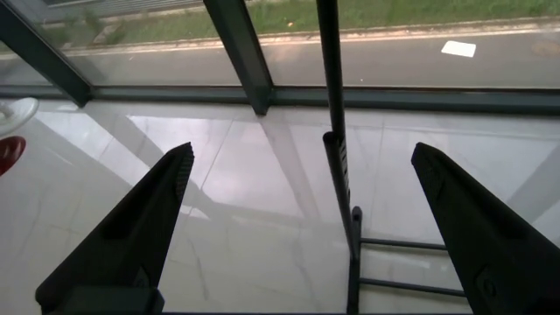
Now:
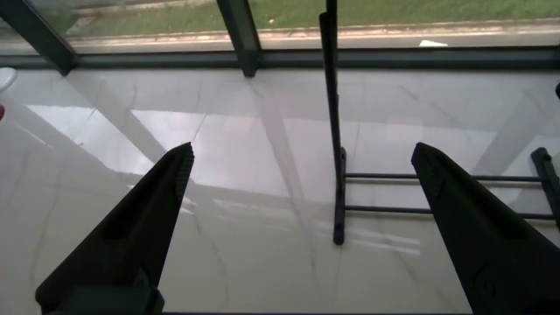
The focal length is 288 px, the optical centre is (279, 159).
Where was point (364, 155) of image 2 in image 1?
[382, 214]
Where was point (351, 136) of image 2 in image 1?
[368, 192]
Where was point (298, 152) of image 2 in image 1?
[310, 207]
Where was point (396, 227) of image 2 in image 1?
[416, 306]
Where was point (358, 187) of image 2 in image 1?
[374, 254]
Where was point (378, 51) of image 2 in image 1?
[401, 91]
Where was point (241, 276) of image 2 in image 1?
out of view
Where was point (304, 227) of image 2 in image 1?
[313, 297]
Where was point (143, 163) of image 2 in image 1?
hidden
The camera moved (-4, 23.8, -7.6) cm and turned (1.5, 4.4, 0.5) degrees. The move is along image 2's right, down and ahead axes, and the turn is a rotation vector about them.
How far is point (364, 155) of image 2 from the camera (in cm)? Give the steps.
In image 1: (382, 214)
Lens distortion: small
With the camera's turn undone = (382, 214) rotated by (-1.5, -4.4, -0.5) degrees = (359, 220)
Parallax in y = 220 − 155 = 65 px
Pixels from centre = 220 − 159 = 61 px
Depth = (focal length × move down − pixels from centre × move ahead) / parallax = (288 × 23.8 − 61 × (-7.6)) / 65 = (6854.4 − (-463.6)) / 65 = 7318 / 65 = 112.6 cm
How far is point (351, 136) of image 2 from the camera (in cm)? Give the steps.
In image 1: (368, 192)
Lens distortion: small
With the camera's turn undone = (368, 192) rotated by (-1.5, -4.4, -0.5) degrees = (345, 198)
Parallax in y = 198 − 136 = 62 px
Pixels from centre = 198 − 159 = 39 px
Depth = (focal length × move down − pixels from centre × move ahead) / parallax = (288 × 23.8 − 39 × (-7.6)) / 62 = (6854.4 − (-296.4)) / 62 = 7150.8 / 62 = 115.3 cm
